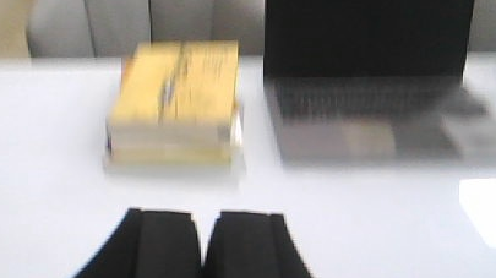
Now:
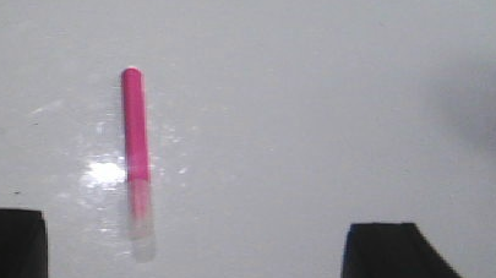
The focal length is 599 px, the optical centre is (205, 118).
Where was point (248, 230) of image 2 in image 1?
out of view
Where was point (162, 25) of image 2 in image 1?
hidden
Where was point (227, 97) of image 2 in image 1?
out of view
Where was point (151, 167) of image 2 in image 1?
out of view
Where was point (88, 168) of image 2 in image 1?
out of view
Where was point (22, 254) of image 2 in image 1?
on the gripper
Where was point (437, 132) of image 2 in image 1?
out of view
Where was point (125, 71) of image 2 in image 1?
out of view
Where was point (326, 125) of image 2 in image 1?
out of view
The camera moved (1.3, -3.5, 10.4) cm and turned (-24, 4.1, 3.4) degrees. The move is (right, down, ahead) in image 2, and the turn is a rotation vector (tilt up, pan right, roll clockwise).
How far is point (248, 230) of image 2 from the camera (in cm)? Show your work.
Same point in image 1: out of view, so can't triangulate
Estimated depth ≈ 38.2 cm
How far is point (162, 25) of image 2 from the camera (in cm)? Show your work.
Same point in image 1: hidden, so can't triangulate
Estimated depth ≈ 48.4 cm
